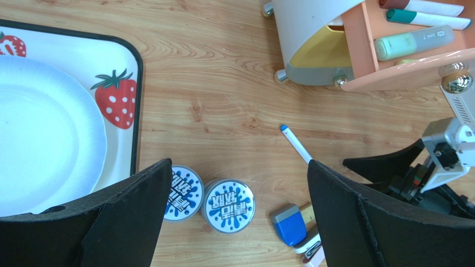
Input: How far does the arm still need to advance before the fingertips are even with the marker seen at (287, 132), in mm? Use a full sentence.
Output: The fingertips would draw even with the marker seen at (287, 132) after a forward move of 178 millimeters.
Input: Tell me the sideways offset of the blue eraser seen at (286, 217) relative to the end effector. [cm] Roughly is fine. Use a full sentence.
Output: Seen from the wrist camera, the blue eraser seen at (286, 217) is offset from the fingertips by 7 centimeters right.
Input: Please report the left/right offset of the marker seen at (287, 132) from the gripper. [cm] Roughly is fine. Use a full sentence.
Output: The side-to-side move that centers the gripper on the marker seen at (287, 132) is 8 centimeters right.
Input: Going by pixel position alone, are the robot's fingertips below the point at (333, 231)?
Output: No.
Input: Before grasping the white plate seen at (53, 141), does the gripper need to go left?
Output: yes
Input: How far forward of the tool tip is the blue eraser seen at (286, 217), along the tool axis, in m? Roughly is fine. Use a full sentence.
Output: The along-axis distance from the fingertips to the blue eraser seen at (286, 217) works out to 0.05 meters.
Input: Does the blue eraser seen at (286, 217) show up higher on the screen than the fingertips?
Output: No.
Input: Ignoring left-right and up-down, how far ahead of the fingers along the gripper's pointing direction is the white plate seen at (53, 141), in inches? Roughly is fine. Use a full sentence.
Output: The along-axis distance from the fingertips to the white plate seen at (53, 141) works out to 4 inches.
